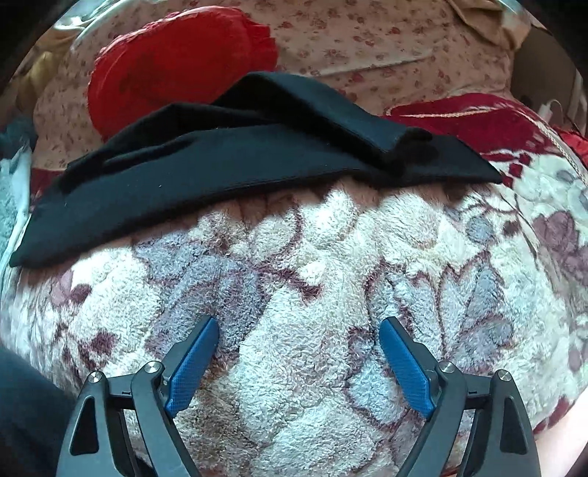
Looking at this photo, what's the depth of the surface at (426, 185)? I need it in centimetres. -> The depth is 16cm.
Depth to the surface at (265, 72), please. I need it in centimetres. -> Somewhere near 18cm.
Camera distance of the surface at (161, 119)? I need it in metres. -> The camera is 0.20m from the surface at (161, 119).
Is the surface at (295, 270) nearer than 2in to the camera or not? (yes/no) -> No.
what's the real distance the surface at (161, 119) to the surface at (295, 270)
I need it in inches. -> Straight line: 10in.
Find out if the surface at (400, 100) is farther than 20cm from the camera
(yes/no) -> Yes.
